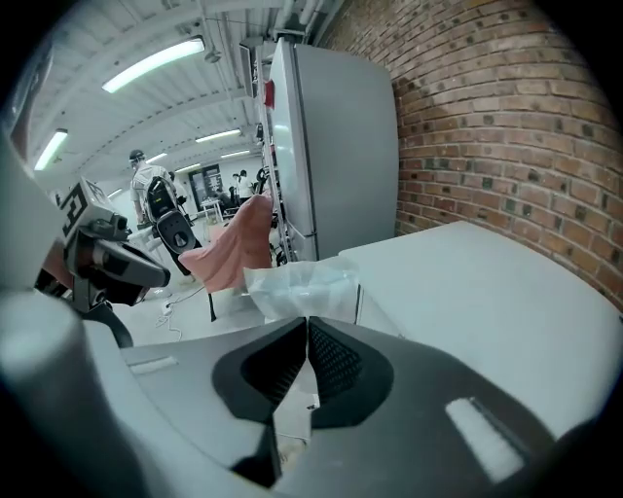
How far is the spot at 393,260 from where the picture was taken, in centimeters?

It's about 28.7 centimeters away.

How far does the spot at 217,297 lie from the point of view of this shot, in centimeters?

Roughly 126.7 centimeters.

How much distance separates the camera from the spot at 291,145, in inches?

It's 19.1 inches away.

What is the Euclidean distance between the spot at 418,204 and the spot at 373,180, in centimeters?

Best guess: 28.5 centimeters.

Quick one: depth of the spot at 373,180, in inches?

Depth: 24.4 inches.

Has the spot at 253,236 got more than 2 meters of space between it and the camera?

No.

